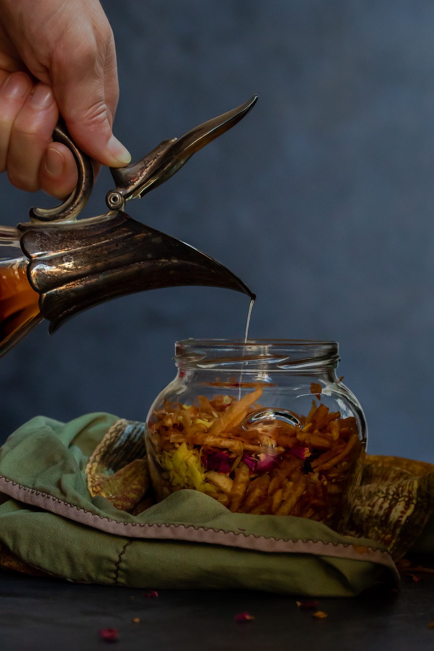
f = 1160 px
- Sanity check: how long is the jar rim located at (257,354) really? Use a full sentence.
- The estimate for the length of the jar rim located at (257,354) is 3.1 inches.
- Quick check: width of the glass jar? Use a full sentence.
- To fit around the glass jar, the fingers should spread 4.0 inches.
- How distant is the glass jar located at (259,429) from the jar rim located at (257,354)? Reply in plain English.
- Straight-line distance, the jar rim located at (257,354) to the glass jar located at (259,429): 1.6 inches.
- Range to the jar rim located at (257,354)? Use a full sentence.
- From the viewpoint of this photo, the jar rim located at (257,354) is 22.1 inches away.
